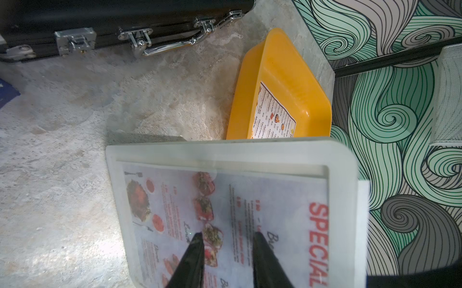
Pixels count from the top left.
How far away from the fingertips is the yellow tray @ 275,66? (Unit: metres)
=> 0.359
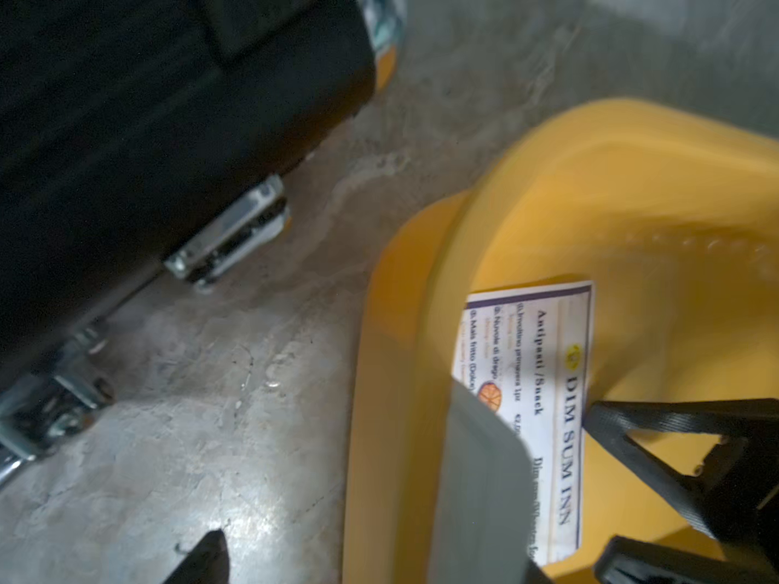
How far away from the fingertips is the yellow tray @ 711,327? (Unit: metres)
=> 0.247
